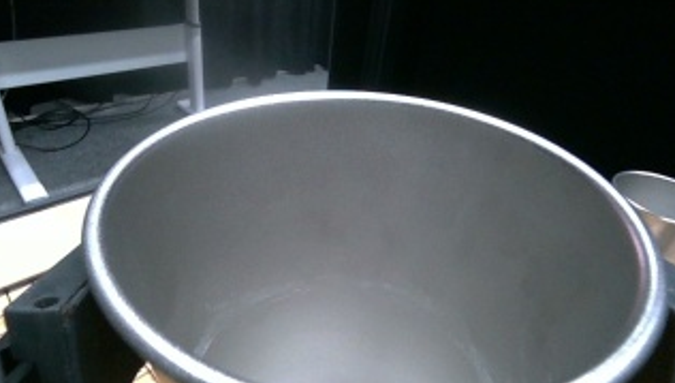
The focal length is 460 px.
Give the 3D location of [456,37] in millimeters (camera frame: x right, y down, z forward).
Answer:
(341, -446, 1395)

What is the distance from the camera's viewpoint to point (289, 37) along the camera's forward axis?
2.426 metres

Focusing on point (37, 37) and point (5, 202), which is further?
point (37, 37)

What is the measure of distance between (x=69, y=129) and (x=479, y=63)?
155.5 centimetres

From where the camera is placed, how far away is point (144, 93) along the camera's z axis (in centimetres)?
214.0

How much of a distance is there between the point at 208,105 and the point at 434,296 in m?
2.146

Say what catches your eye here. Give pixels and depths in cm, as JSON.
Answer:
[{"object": "cup", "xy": [372, 309], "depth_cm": 12.3}]

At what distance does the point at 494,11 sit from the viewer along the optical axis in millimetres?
1278

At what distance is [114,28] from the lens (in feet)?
6.208

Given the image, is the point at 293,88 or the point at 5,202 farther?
the point at 293,88

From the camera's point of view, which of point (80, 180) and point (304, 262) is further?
point (80, 180)

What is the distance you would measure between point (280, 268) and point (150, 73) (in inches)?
88.82

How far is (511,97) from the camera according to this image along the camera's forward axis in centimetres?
129.0

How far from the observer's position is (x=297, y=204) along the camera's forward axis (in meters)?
0.103

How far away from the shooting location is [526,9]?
1.204 m

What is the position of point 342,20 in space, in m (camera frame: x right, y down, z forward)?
(0.013, -0.538, 1.487)

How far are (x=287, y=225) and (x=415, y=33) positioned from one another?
152.2cm

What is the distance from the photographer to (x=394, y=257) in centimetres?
11.3
